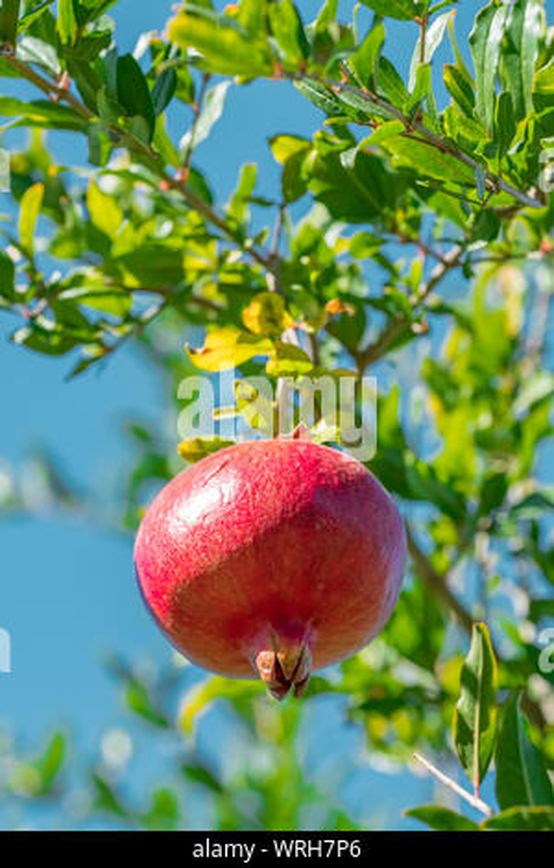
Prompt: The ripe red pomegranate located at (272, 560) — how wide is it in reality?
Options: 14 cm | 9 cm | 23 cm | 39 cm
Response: 9 cm

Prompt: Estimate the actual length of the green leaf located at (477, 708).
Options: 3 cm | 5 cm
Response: 5 cm

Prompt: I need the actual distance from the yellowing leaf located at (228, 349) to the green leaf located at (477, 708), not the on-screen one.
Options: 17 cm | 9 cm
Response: 17 cm

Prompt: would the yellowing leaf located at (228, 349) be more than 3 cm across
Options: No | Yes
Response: No

